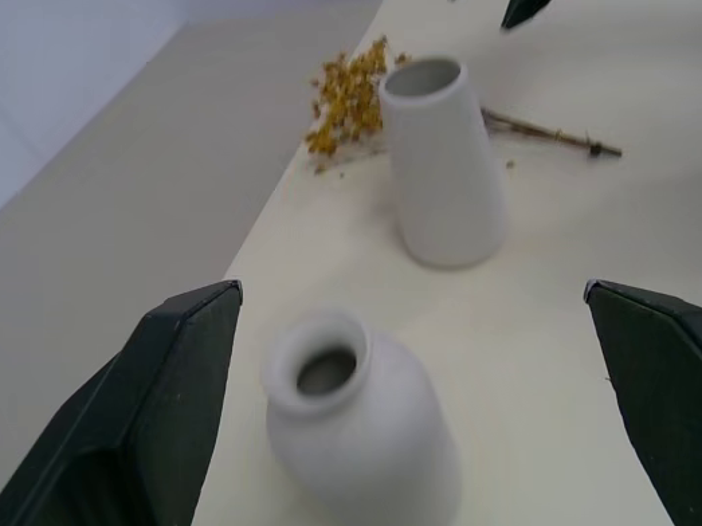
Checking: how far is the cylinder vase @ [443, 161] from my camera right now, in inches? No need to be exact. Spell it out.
thirteen inches
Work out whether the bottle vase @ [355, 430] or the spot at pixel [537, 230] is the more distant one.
the spot at pixel [537, 230]
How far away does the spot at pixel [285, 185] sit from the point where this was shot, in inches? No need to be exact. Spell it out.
twenty inches
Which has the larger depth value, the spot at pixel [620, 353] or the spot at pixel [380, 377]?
the spot at pixel [380, 377]
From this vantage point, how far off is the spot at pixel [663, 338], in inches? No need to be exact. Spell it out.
three inches
